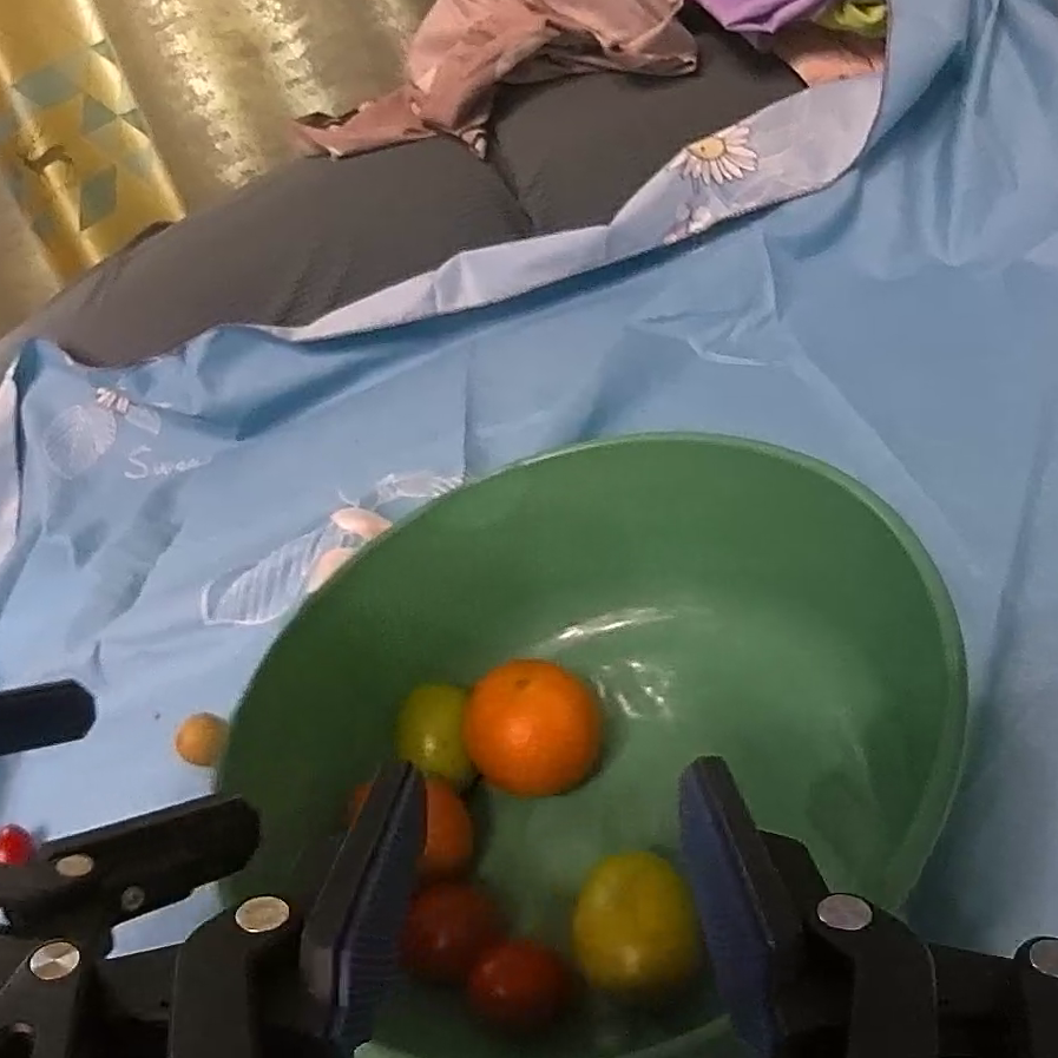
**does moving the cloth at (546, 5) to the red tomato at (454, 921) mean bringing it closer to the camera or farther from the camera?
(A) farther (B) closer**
(B) closer

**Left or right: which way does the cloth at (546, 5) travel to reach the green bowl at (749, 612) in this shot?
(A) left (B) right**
(B) right

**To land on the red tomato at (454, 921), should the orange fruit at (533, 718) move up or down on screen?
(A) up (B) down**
(B) down

